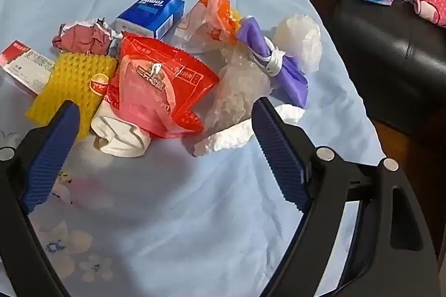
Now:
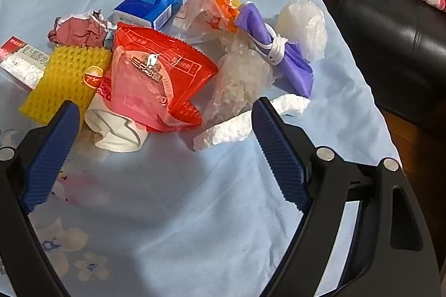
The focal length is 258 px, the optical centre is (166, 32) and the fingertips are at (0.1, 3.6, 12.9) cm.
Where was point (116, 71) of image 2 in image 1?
[124, 79]
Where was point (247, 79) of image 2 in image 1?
[246, 90]
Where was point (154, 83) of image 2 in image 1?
[157, 91]
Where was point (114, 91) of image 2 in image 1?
[121, 99]
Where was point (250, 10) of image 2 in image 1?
[251, 24]
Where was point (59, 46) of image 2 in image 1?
[64, 52]
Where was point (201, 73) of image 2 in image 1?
[203, 82]
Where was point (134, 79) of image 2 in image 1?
[139, 87]
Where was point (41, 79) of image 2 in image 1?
[47, 85]
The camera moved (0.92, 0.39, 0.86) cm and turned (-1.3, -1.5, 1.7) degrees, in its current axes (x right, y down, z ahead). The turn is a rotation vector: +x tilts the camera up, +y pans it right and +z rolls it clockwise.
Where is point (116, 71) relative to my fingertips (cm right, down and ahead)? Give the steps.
In image 1: (124, 79)
Lens distortion: small
Without the rotation = (124, 79) rotated by (1.3, 1.5, -1.7) degrees = (132, 74)
Parallax in x = 132 - 116 = 16 px
Pixels from centre = 132 - 166 = -34 px
Depth = (focal length * move right - pixels from centre * move ahead) / parallax = (258 * 0.92 - (-34) * 0.86) / 16 = (237.36 - (-29.24)) / 16 = 266.6 / 16 = 16.7 cm
Right of the camera = (x - centre x) * depth / focal length = (116 - 166) * 16.7 / 258 = -3.2 cm
Down from the camera = (y - centre y) * depth / focal length = (71 - 32) * 16.7 / 258 = 2.5 cm
From the fingertips = (right, down, depth) - fingertips = (-3.2, 2.5, 16.7) - (0.1, 3.6, 12.9) = (-3.3, -1.1, 3.8) cm
Is that point where the fingertips would close? no
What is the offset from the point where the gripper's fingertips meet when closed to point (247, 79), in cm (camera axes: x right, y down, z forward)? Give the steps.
In image 1: (246, 90)
Lens distortion: small
Without the rotation = (246, 90) rotated by (1.3, 1.5, -1.7) degrees = (255, 82)
Parallax in x = 255 - 247 = 8 px, too small to triangulate
Depth ≈ 17.3 cm
Right of the camera ≈ 5.7 cm
Down from the camera ≈ 3.3 cm
From the fingertips = (right, down, depth) - fingertips = (5.7, 3.3, 17.3) - (0.1, 3.6, 12.9) = (5.6, -0.3, 4.4) cm
Is that point where the fingertips would close? no
